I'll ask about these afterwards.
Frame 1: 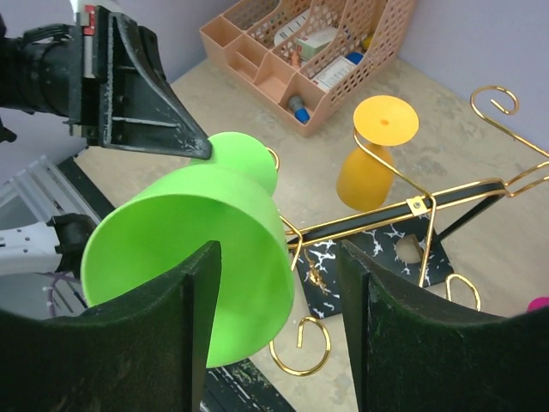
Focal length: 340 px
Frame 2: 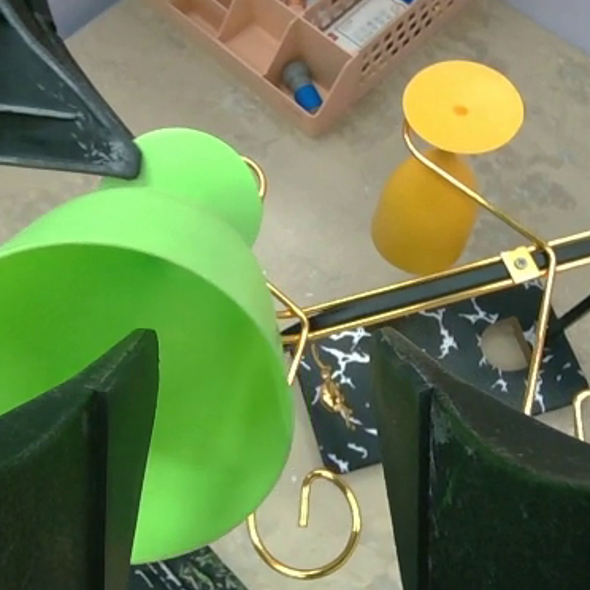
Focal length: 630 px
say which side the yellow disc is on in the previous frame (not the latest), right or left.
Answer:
right
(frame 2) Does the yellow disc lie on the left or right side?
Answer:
right
